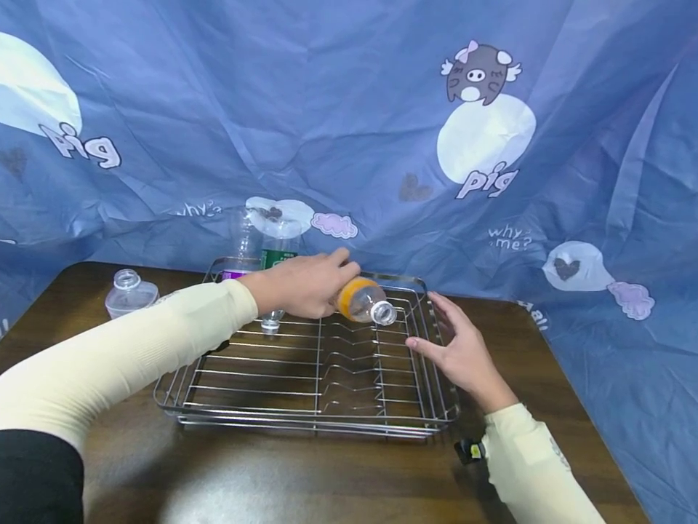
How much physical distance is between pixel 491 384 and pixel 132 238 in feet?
2.205

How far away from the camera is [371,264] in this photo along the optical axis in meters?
0.734

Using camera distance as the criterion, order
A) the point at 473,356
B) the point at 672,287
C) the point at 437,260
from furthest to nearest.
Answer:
1. the point at 437,260
2. the point at 672,287
3. the point at 473,356

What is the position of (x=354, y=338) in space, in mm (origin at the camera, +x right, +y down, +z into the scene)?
(9, 157, 682)

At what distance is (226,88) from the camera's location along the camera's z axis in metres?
0.411

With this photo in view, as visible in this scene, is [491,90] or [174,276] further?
[174,276]

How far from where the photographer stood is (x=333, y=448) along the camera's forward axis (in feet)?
1.737

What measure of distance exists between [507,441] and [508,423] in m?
0.020

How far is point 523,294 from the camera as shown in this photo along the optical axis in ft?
2.742

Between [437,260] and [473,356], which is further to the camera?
[437,260]

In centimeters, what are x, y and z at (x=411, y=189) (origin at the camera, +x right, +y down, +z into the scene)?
(9.9, -13.0, 59.5)

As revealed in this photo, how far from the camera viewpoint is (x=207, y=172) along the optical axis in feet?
1.769

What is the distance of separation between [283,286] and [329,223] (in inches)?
10.61

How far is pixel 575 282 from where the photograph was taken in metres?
0.671

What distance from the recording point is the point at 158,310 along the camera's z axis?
1.099 ft

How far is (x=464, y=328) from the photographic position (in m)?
0.486

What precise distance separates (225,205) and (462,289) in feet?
1.850

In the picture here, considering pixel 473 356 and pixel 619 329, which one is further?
pixel 619 329

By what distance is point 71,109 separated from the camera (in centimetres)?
42.4

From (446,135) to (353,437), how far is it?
1.671ft

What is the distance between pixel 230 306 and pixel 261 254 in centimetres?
27.7

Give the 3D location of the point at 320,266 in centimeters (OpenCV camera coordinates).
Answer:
(-3.7, 0.7, 45.9)

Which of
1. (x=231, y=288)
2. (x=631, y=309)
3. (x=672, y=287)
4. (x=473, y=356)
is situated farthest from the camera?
(x=631, y=309)
